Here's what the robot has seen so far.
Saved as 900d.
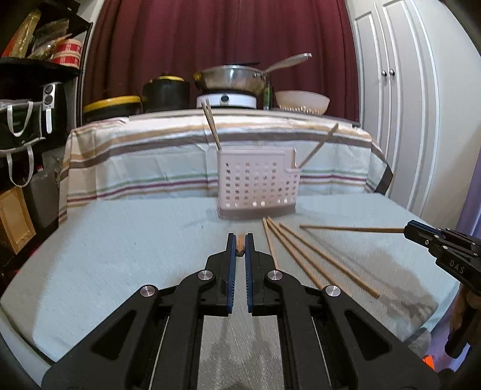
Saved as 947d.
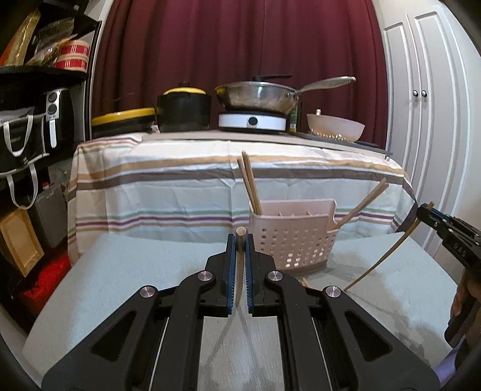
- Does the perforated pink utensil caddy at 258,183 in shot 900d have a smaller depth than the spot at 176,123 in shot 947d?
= yes
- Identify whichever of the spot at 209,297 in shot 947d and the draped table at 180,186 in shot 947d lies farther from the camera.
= draped table at 180,186 in shot 947d
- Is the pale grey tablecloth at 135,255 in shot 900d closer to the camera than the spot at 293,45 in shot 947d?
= yes
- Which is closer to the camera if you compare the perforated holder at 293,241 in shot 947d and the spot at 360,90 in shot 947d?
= perforated holder at 293,241 in shot 947d
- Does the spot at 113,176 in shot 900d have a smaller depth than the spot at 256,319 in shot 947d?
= no
